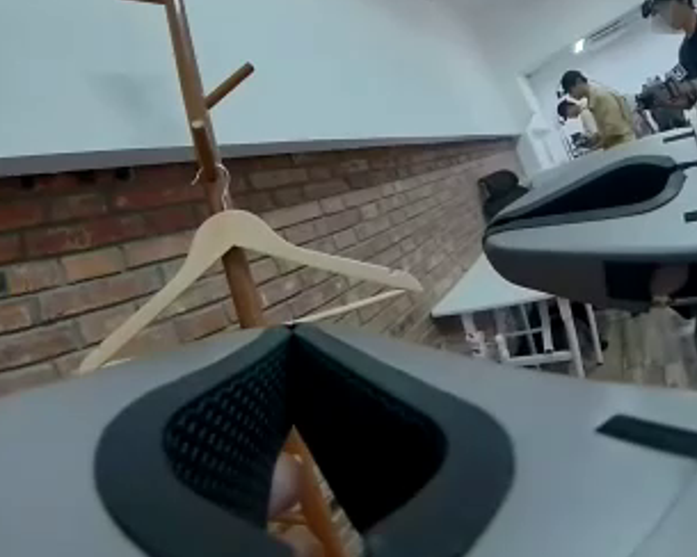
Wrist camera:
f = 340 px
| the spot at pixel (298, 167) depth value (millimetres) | 995 |
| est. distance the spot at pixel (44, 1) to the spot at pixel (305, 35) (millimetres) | 777 |
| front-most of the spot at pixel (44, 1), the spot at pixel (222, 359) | spot at pixel (222, 359) |
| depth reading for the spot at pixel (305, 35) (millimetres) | 906 |
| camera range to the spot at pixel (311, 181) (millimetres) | 1030 |
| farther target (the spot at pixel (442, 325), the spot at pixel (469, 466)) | spot at pixel (442, 325) |
